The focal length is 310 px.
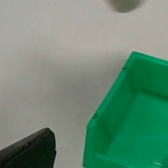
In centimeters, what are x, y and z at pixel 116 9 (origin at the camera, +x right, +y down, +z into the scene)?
(4.5, -10.2, 43.2)

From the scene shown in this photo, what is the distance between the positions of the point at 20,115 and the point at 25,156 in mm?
443

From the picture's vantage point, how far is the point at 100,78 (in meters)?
0.563

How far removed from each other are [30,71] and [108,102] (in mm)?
226

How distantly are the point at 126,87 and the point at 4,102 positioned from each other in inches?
9.10

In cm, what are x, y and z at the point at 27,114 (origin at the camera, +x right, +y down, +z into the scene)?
(-9.2, 5.2, 55.4)

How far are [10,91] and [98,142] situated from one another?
22.4cm

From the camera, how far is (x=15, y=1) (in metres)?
0.759

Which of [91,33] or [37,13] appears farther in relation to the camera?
[37,13]

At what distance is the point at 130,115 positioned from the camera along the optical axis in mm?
495

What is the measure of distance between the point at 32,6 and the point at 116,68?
275 mm

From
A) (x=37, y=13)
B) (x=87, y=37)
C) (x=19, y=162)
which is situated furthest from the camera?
(x=37, y=13)

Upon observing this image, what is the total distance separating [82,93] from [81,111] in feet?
0.124

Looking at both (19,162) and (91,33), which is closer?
(19,162)

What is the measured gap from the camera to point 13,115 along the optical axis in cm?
55.9

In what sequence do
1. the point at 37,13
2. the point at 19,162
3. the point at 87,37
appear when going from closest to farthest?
the point at 19,162 < the point at 87,37 < the point at 37,13

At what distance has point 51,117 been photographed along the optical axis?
0.538 meters

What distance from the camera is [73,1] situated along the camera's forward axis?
713mm

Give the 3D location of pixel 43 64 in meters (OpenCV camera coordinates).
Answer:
(-0.073, -0.035, 0.616)

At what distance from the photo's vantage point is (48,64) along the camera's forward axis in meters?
0.614

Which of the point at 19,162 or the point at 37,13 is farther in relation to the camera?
the point at 37,13

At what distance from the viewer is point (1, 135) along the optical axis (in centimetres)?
54.1

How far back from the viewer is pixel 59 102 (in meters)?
0.553
